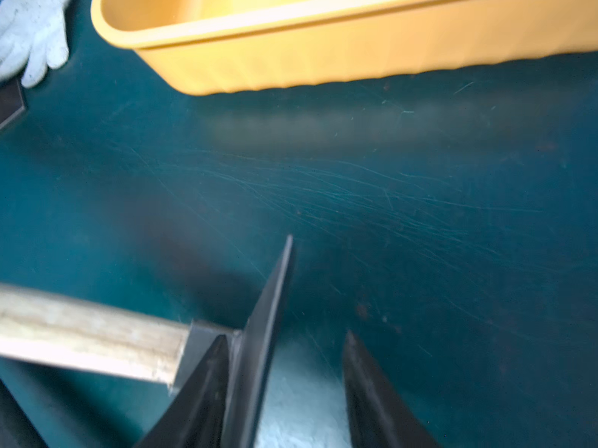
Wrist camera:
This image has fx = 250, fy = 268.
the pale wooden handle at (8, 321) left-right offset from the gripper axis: left 0.113 m
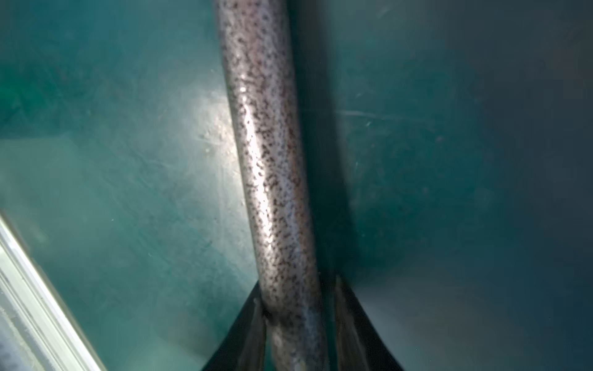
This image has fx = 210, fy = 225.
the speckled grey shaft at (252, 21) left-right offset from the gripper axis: left 0.014 m
